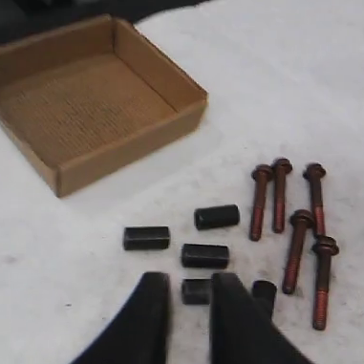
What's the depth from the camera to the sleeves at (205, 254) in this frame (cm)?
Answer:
about 34.8 cm
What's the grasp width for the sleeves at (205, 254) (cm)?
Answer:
about 1.7 cm
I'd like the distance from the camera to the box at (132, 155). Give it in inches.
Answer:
about 15.9 in
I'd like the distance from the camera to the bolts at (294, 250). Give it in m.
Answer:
about 0.374 m
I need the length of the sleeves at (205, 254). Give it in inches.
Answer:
about 1.4 in
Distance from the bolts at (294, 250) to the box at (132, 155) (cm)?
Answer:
about 15.6 cm
